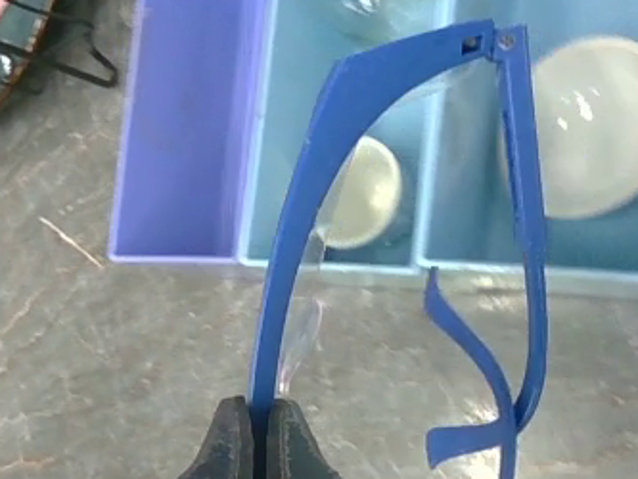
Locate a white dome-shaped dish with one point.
(598, 121)

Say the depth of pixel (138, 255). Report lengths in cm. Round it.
34

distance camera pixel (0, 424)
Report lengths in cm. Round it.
46

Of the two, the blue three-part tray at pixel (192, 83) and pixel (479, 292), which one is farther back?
blue three-part tray at pixel (192, 83)

